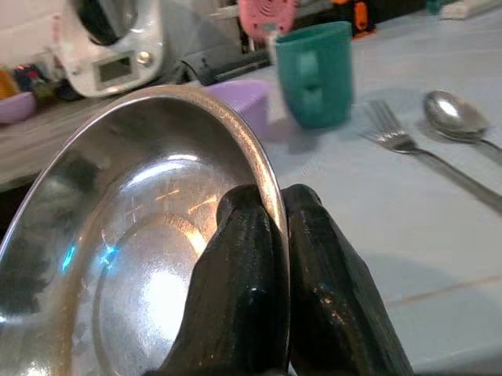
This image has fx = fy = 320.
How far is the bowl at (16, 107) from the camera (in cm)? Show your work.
True size ≈ 7.2 cm
Endpoints: (12, 96), (21, 121)
Apparent size = √((21 - 12)² + (121 - 96)²) = 27 px
Distance = focal length · true size / apparent size = 320 · 7.2 / 27 = 85.3 cm
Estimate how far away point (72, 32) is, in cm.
83.5
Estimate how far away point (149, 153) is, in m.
0.161
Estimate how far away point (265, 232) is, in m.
0.071
